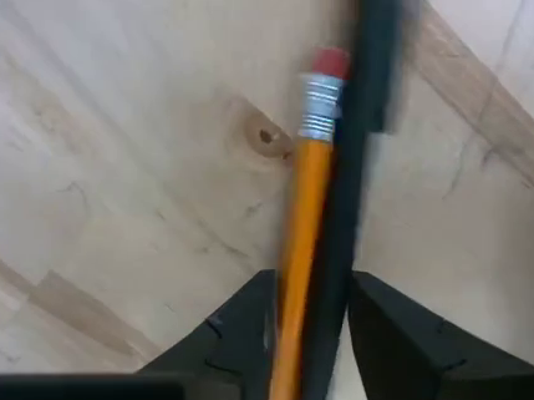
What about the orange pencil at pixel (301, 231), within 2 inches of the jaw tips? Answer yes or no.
Yes
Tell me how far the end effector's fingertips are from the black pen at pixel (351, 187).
31 millimetres
